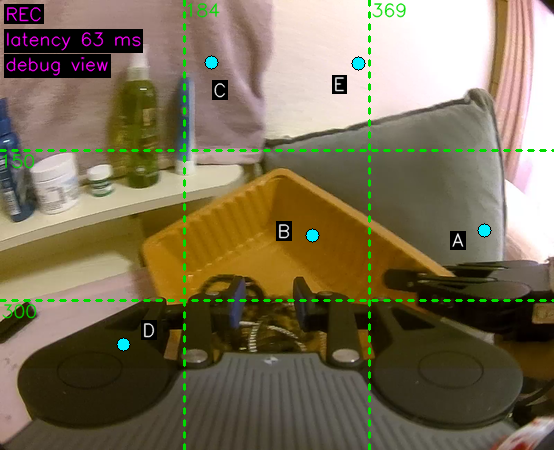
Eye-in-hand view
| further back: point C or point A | Point C |
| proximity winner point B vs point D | Point D |
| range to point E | 50.1 centimetres |
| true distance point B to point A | 23.3 centimetres |
